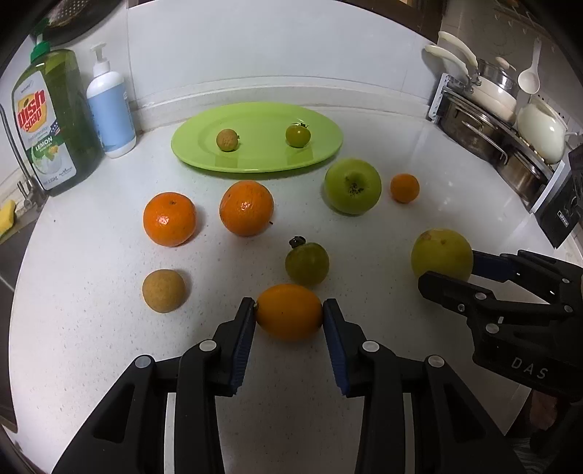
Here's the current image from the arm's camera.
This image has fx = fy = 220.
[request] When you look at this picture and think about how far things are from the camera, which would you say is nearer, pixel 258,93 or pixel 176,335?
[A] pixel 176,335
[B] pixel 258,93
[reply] [A]
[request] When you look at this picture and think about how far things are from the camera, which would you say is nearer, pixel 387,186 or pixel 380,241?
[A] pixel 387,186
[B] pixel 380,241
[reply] [B]
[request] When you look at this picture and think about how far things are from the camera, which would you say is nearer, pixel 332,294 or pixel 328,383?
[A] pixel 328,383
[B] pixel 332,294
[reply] [A]
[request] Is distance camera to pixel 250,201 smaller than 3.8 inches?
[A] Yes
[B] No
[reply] [B]
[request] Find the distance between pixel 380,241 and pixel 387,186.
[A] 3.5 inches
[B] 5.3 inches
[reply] [A]
